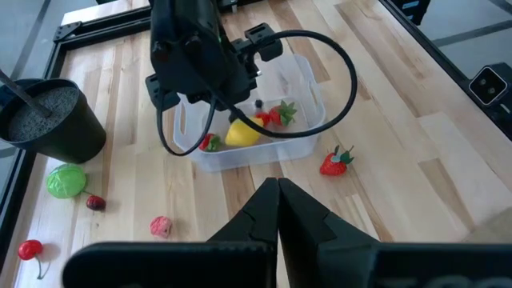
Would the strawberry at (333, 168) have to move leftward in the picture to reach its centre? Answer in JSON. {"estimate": "yes"}
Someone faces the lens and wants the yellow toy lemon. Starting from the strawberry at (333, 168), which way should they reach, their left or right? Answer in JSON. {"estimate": "right"}
